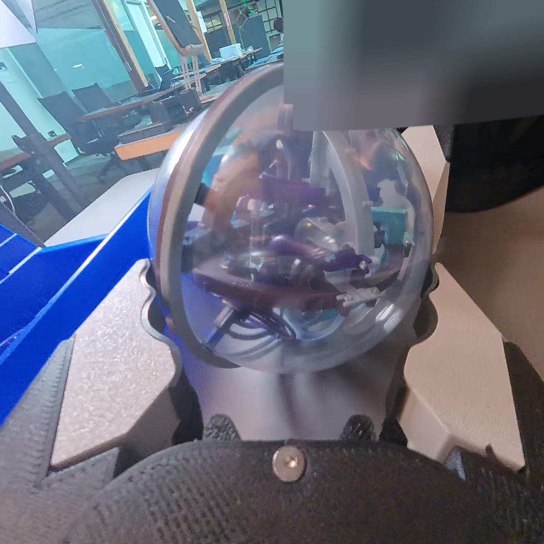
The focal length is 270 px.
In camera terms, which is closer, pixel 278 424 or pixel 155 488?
pixel 155 488

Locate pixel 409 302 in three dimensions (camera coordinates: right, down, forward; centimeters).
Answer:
(6.3, 1.4, 12.1)

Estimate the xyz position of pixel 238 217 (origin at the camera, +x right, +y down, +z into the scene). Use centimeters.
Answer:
(-1.2, -2.1, 10.4)

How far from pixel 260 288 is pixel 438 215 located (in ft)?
0.42

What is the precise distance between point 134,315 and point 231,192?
0.178ft

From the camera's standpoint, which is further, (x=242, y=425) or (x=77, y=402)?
(x=242, y=425)

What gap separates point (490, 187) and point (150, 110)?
866mm

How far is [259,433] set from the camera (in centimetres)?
17.1

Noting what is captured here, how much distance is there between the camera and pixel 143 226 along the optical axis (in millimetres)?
246

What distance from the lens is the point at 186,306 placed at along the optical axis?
0.11 metres

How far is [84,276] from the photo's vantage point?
0.578 ft

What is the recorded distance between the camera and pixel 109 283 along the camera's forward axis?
0.650 feet

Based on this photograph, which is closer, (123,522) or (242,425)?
(123,522)

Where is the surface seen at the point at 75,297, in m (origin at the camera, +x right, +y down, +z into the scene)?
(-0.114, 0.015, 0.168)

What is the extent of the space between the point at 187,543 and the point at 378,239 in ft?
0.35

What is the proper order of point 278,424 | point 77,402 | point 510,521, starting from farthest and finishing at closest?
1. point 278,424
2. point 77,402
3. point 510,521

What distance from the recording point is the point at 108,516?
45 mm

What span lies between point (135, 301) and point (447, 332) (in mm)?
104

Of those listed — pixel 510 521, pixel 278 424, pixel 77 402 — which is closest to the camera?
pixel 510 521

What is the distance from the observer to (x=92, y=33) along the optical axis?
5039 mm

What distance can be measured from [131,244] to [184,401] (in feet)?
0.60

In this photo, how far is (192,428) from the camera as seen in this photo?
0.18 m

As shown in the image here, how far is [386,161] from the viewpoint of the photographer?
11.2cm
